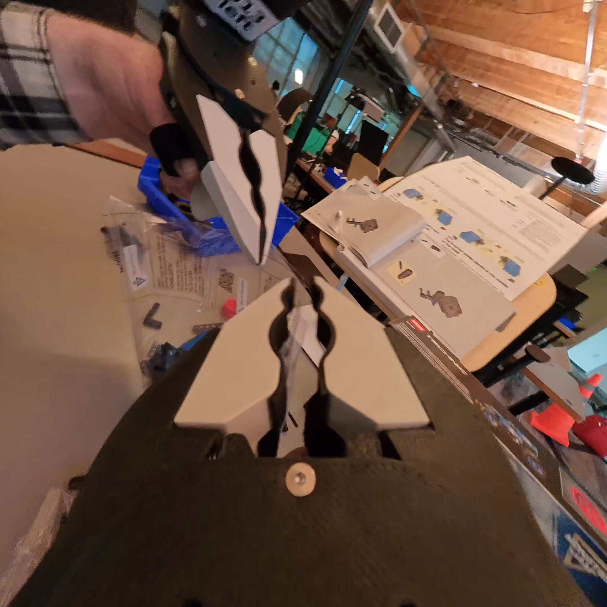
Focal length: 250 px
Operator: Between the bag at (x=184, y=282) and the spot at pixel (x=441, y=241), which is further from where the shot was taken?
Robot: spot at pixel (x=441, y=241)
Operator: how far away is the open instruction booklet at (x=443, y=295) from the camera in this shot
In cm, please. Number only.
Robot: 38.9
Operator: So how far away from us is the spot at pixel (x=387, y=136) in this picture in cm? Number only.
Robot: 181.5
Operator: Which lies at the greater depth: the spot at pixel (x=34, y=160) or the spot at pixel (x=546, y=339)?
Robot: spot at pixel (x=546, y=339)
Operator: How far does the camera sit from the spot at pixel (x=446, y=2) in cm? Number only.
Robot: 400.8
